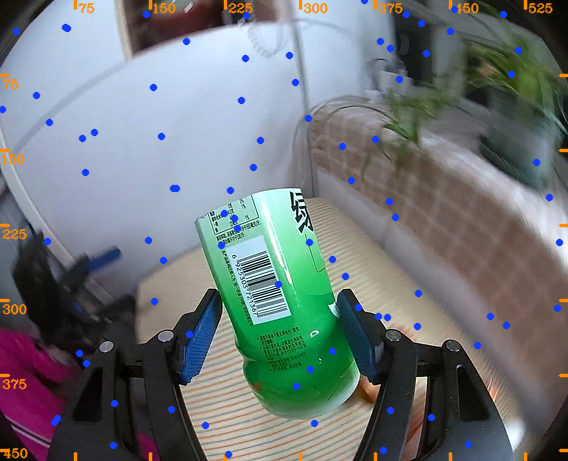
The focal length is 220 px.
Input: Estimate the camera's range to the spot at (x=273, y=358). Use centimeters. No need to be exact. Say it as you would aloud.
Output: nine centimetres
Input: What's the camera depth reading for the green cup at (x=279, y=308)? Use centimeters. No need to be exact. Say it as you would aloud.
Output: nine centimetres
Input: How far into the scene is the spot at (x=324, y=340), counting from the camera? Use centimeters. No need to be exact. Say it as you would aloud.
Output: nine centimetres
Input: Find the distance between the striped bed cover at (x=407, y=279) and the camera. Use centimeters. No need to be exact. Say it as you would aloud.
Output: thirty-three centimetres
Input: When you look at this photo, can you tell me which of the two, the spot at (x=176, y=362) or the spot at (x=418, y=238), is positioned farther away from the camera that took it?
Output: the spot at (x=418, y=238)
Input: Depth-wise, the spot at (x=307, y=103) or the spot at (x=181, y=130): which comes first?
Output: the spot at (x=181, y=130)
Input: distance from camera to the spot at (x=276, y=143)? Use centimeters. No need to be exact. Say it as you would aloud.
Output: forty-six centimetres
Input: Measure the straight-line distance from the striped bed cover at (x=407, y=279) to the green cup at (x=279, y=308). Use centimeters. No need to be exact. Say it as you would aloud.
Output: thirty-four centimetres
